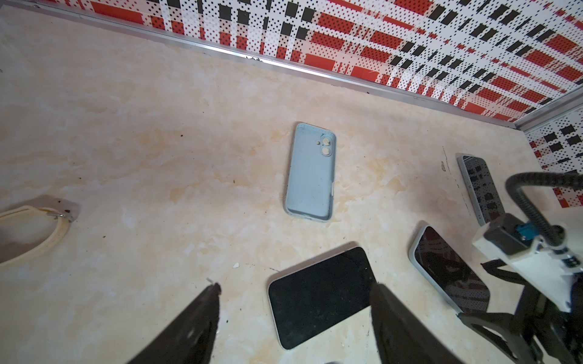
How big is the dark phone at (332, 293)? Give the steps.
Real span ~ 14.3 cm
Edges: (274, 318), (374, 276)
Span in the image = sqrt((374 - 274)**2 + (318 - 276)**2) = 108 px
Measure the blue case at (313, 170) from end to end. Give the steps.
Real span ~ 15.1 cm
Edges: (306, 218), (320, 128)
Span in the image = sqrt((320 - 306)**2 + (218 - 128)**2) = 91 px
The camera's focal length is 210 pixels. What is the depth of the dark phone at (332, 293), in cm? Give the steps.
Distance from the camera = focal length * real span / span in the image = 210 * 14.3 / 108 = 27.8 cm
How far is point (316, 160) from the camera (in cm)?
33.6
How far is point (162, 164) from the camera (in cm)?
26.3
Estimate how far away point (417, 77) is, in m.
0.51
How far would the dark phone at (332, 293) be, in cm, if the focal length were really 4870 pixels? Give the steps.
Distance from the camera = focal length * real span / span in the image = 4870 * 14.3 / 108 = 644.8 cm
